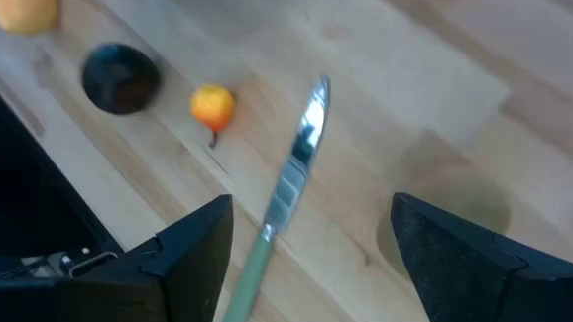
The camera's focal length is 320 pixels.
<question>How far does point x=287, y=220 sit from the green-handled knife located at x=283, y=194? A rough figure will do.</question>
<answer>2 centimetres</answer>
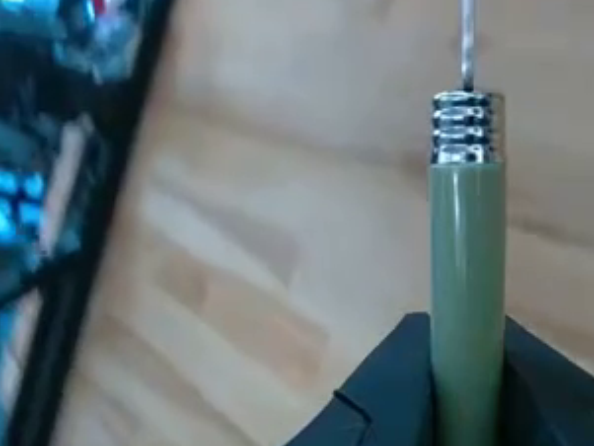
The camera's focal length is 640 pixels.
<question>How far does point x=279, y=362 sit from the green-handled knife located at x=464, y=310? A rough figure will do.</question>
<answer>33 centimetres</answer>
